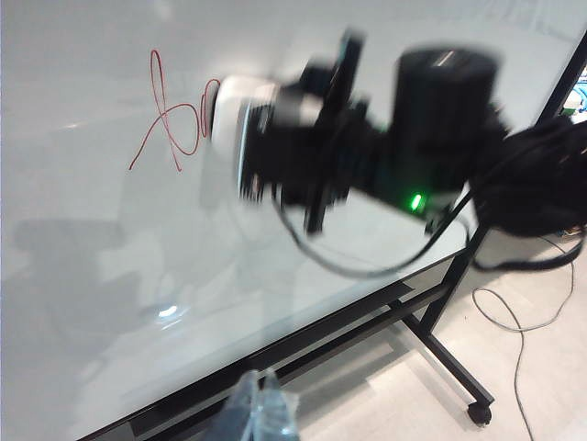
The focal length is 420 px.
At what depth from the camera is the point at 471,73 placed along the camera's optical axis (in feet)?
0.813

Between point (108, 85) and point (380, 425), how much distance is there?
117.8 centimetres

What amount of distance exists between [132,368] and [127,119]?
1.173 feet

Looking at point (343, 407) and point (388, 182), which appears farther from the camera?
point (343, 407)

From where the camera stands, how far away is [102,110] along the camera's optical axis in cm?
33.1

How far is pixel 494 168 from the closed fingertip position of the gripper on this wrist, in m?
0.235

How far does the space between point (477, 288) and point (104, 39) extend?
1724mm

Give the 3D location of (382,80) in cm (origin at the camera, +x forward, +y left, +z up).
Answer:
(49.1, -9.5, 16.6)

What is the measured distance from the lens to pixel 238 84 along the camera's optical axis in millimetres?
357

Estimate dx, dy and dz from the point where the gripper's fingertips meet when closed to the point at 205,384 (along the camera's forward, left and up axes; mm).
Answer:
(585, 146, -227)

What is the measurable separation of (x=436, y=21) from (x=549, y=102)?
17.80 inches

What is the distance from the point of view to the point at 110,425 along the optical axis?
23.63 inches

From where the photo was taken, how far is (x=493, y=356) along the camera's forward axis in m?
1.473

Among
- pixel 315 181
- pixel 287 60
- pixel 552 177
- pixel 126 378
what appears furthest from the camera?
pixel 126 378

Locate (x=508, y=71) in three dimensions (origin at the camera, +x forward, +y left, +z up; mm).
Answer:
(644, -319, 231)

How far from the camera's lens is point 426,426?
121.9cm

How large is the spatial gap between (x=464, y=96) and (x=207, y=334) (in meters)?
0.491

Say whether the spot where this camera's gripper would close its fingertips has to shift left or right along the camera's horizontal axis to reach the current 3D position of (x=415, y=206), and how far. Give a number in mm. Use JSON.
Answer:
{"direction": "right", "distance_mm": 93}

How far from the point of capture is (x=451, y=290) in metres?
1.206

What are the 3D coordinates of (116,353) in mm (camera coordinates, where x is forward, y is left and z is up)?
(517, 228, -162)

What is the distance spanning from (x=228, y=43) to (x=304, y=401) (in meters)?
1.094

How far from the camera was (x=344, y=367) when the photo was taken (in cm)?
132.0

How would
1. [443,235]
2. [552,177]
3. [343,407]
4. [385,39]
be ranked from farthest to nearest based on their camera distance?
1. [343,407]
2. [443,235]
3. [385,39]
4. [552,177]

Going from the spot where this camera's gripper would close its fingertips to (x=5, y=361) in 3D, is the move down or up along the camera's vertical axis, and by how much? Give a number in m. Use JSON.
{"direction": "down", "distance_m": 0.105}

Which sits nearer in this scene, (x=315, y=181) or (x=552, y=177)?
(x=552, y=177)

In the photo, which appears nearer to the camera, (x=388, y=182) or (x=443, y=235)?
(x=388, y=182)

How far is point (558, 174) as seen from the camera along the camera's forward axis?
265 mm
